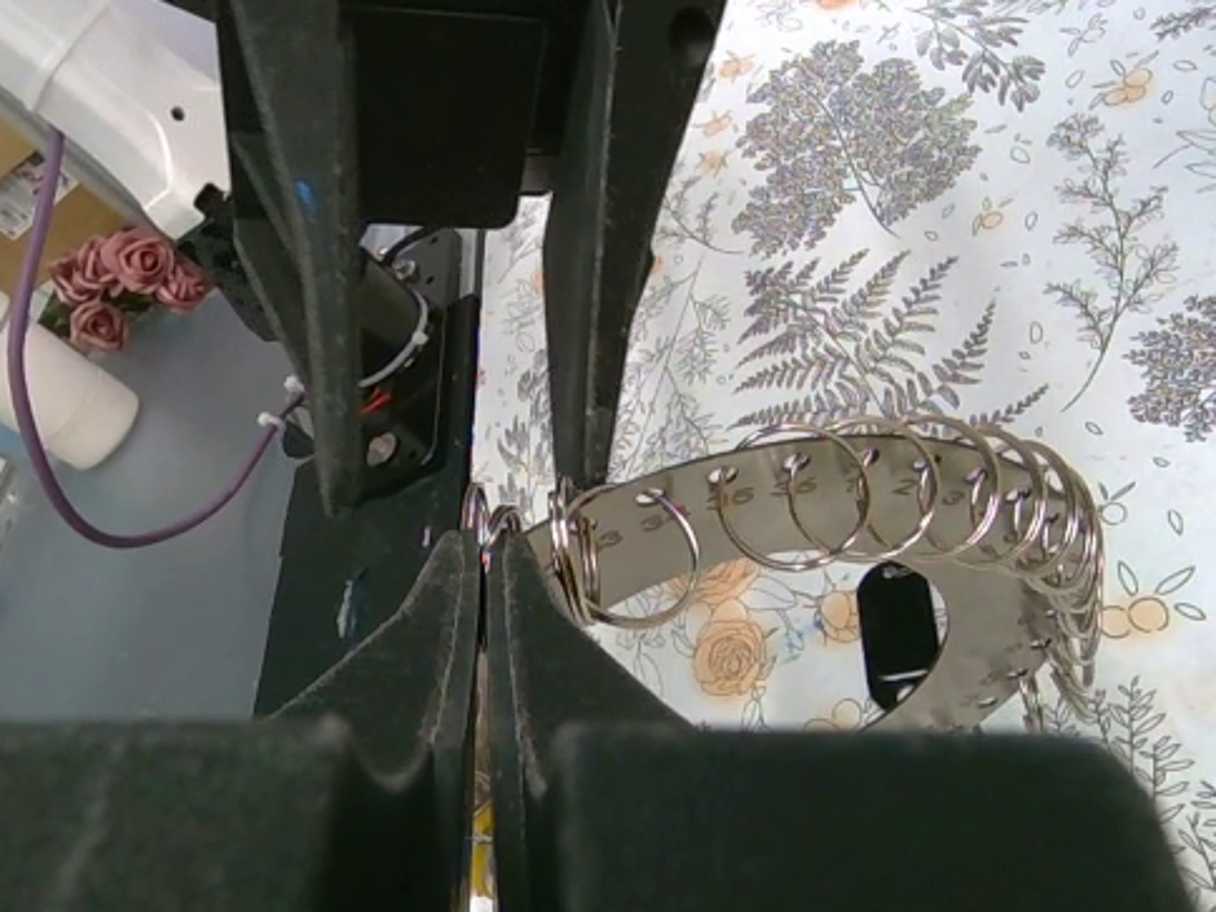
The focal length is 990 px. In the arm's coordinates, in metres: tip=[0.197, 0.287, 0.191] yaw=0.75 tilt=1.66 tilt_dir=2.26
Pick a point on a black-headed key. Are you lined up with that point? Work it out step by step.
Black-headed key: at (898, 619)
Where the gripper would land if lowered vertically: (906, 907)
Error right in the picture ≈ 0.022 m
Error up in the picture ≈ 0.075 m
Picture right, in the arm's axes = (cos(yaw), sin(yaw)) = (cos(0.75), sin(0.75)) = (0.732, 0.682)
Picture up, in the arm's axes = (-sin(yaw), cos(yaw)) = (-0.682, 0.732)
Move = error right · picture right + error up · picture up = 0.022 · (0.732, 0.682) + 0.075 · (-0.682, 0.732) = (-0.035, 0.070) m
Goal = tip + move = (0.197, 0.287) + (-0.035, 0.070) = (0.162, 0.357) m
Length of the move = √((-0.035)² + 0.070²) = 0.078 m
Lined up (within 0.02 m)? 0.078 ≥ 0.02, so no
